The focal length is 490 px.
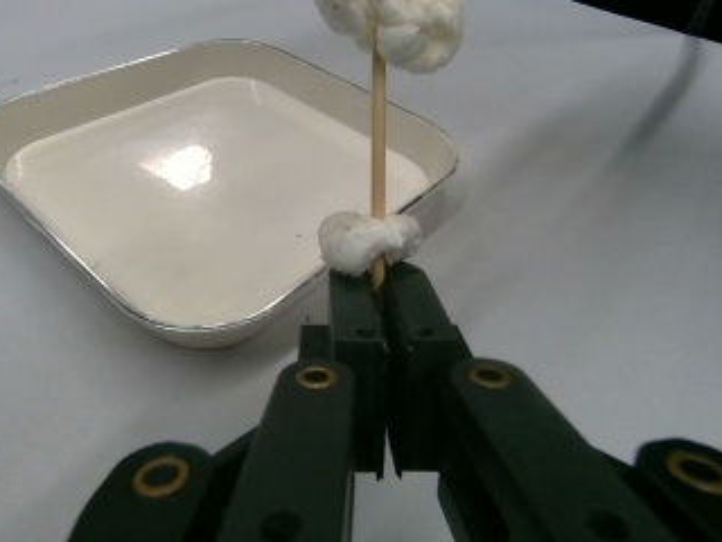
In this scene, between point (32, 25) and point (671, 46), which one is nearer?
point (32, 25)

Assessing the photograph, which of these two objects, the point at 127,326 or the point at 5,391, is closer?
the point at 5,391

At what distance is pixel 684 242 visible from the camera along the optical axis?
21.2 cm

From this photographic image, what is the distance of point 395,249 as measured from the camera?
0.307 feet

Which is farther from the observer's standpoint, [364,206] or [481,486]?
[364,206]

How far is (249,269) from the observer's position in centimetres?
16.1

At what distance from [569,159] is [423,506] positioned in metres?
0.191

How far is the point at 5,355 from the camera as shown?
12.7 cm

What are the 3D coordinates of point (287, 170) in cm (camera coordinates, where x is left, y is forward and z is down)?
(3.1, 20.2, -4.2)

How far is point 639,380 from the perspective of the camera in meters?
0.157

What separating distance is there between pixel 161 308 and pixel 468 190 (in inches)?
5.36

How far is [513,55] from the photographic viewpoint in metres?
0.337

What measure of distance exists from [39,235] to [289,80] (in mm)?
140

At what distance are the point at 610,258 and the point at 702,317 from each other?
0.116 feet

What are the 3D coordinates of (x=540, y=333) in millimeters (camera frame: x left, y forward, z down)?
(-58, 165, 20)

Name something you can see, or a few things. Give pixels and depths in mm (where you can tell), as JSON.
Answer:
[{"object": "tray", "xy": [68, 125], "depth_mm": 197}, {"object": "thin wooden skewer", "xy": [380, 125]}]

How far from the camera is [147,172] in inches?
7.37

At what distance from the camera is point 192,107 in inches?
8.91
